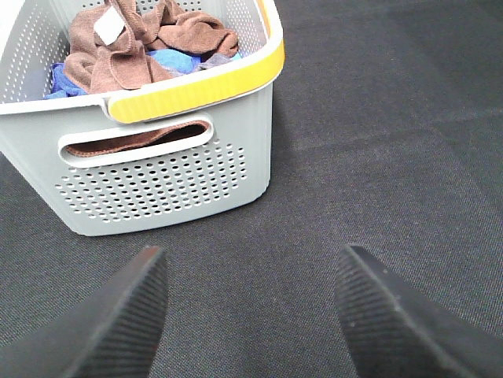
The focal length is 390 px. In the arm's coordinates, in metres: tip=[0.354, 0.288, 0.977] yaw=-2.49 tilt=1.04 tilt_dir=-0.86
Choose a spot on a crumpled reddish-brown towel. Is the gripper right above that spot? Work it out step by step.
Crumpled reddish-brown towel: pixel (118, 63)
Spot straight below the gripper: below the picture
Offset right in the picture ≈ -0.154 m
Offset up in the picture ≈ 0.309 m
Picture right, in the arm's axes = (cos(yaw), sin(yaw)) = (cos(-2.49), sin(-2.49)) = (-0.795, -0.606)
Picture up, in the arm's axes = (-sin(yaw), cos(yaw)) = (0.606, -0.795)
Move = offset right × picture right + offset up × picture up = -0.154 × (-0.795, -0.606) + 0.309 × (0.606, -0.795) = (0.310, -0.152) m
New position = tip + move = (0.354, 0.288) + (0.310, -0.152) = (0.664, 0.136) m
Distance to move = √(0.310² + (-0.152)²) = 0.345 m
Lined up (within 0.02 m)? 0.345 ≥ 0.02, so no
